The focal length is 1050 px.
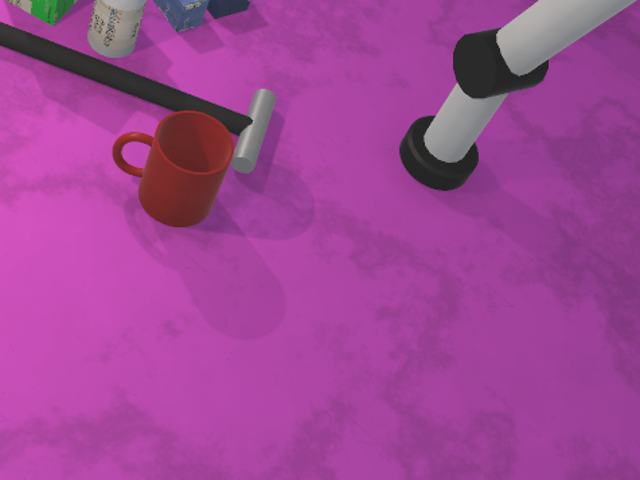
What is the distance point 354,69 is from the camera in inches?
52.69

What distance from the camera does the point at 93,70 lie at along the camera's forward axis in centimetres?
117.7

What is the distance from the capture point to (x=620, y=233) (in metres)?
1.332

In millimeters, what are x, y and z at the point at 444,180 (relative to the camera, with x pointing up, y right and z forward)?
(71, 149, 1252)

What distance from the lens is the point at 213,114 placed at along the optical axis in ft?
3.923

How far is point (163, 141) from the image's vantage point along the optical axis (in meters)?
1.113

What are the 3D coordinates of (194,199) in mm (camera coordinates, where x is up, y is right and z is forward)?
(42, -129, 1087)

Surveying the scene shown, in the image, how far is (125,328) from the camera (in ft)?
3.427

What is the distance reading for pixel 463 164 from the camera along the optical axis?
126.0 cm

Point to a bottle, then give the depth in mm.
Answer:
(118, 4), 1154 mm

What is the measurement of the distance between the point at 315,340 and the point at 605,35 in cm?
73.9

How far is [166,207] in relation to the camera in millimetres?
1100

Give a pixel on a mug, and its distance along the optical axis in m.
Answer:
(187, 149), 1.141 m
